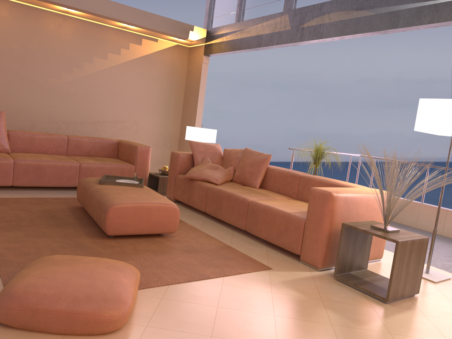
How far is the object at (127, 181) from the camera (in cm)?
411.6
